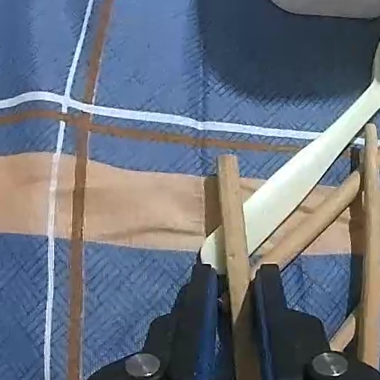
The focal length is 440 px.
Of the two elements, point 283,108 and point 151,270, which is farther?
point 283,108

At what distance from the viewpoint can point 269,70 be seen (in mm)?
165

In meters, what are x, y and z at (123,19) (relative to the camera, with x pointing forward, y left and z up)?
(0.163, 0.027, 0.066)

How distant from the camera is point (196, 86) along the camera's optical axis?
6.18 inches

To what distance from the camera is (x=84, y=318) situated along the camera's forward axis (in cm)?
12.2

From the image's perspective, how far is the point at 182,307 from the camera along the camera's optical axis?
10.2 centimetres

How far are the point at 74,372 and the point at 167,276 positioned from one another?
0.132 feet

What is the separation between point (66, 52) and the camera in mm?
153

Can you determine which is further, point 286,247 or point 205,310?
point 286,247

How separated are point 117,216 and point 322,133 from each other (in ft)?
0.265

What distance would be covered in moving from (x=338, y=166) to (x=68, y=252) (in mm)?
98

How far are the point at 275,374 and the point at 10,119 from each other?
0.375 feet

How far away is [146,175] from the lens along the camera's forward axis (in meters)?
0.141

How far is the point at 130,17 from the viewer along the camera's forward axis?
0.537 ft

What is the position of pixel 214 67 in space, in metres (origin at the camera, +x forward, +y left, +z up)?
(0.161, -0.009, 0.045)

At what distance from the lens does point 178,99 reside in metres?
0.154

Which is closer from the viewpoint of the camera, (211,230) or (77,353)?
(77,353)
